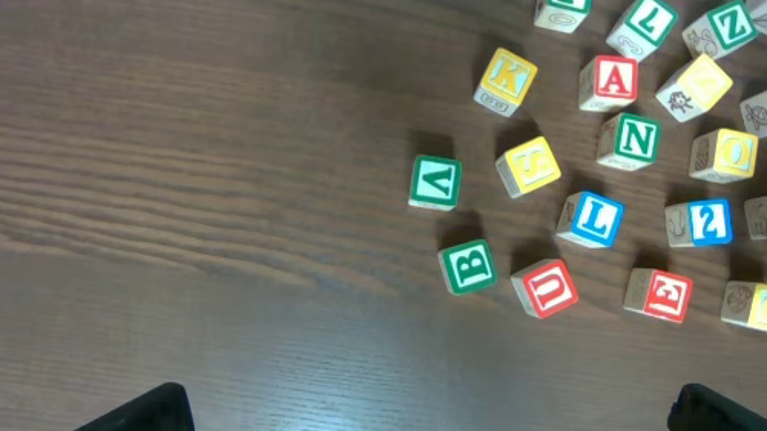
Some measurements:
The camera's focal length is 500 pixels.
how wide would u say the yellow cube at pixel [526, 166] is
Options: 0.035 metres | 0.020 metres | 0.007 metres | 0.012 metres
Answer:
0.035 metres
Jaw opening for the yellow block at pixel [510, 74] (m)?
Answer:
0.029 metres
